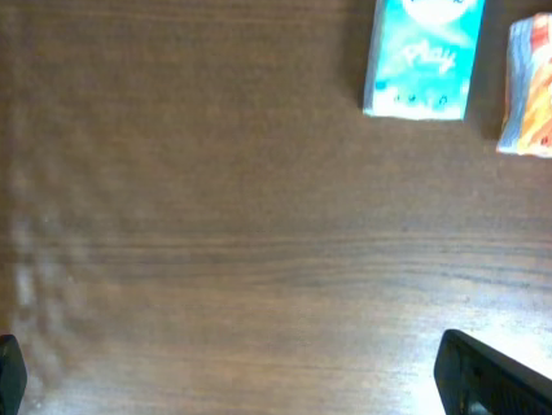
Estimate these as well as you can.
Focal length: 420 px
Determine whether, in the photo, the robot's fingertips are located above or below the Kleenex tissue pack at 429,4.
below
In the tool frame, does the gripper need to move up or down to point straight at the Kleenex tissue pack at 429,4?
up
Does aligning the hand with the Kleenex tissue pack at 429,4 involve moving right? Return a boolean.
true
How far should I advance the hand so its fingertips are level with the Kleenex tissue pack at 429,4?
approximately 181 mm
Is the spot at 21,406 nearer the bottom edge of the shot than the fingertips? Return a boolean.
true
